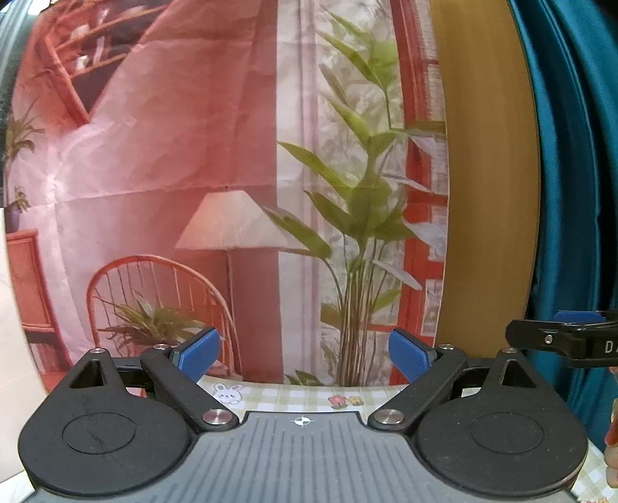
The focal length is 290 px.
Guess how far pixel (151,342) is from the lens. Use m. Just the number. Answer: 0.654
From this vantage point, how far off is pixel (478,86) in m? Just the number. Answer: 0.585
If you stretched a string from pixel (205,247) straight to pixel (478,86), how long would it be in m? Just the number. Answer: 0.796
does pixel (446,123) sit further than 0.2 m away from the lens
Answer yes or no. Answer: yes
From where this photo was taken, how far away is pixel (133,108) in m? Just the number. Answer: 0.505
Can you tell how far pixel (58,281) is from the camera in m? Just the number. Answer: 0.560
